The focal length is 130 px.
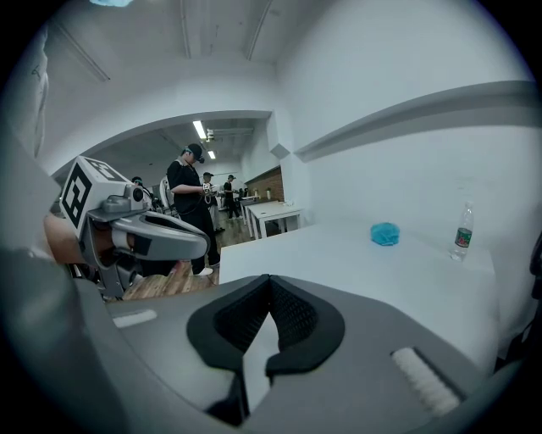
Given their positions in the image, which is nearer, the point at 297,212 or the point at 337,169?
the point at 337,169

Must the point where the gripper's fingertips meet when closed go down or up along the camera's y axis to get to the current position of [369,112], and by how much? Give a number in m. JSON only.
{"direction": "up", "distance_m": 0.723}

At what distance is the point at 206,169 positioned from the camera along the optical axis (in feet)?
17.780

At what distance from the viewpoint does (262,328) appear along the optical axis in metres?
0.243

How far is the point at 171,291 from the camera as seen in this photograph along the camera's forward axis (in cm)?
122.3

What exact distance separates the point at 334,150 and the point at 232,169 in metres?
5.460

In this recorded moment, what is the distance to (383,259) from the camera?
0.391m

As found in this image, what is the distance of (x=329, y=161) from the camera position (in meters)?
1.242

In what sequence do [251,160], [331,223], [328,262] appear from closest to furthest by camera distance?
[328,262] → [331,223] → [251,160]

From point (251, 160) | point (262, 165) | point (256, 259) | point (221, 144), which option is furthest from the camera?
point (221, 144)

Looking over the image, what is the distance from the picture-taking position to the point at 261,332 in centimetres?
23.2

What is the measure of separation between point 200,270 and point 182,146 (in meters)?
5.450

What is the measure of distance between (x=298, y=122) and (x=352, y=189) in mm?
1036

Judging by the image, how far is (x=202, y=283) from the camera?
55.34 inches

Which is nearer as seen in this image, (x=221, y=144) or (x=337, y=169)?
(x=337, y=169)

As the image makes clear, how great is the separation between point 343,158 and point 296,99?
972 millimetres

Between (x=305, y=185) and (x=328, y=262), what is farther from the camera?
(x=305, y=185)

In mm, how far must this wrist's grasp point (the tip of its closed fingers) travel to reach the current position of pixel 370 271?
452

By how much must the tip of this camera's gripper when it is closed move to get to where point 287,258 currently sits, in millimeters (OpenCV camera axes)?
(76, 144, 430)

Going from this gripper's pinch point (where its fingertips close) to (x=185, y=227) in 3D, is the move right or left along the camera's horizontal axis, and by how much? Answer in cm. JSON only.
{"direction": "left", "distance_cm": 10.2}

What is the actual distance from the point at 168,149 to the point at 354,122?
20.594ft

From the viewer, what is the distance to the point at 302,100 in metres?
1.172

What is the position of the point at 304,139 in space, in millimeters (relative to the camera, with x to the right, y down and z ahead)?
(383, -861, 1350)

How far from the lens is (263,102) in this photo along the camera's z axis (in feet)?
4.794

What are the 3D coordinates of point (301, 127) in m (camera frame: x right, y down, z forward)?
(0.354, -1.028, 1.350)

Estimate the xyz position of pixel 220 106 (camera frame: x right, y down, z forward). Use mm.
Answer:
(-651, -1372, 1299)

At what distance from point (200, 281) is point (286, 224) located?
157.4 cm
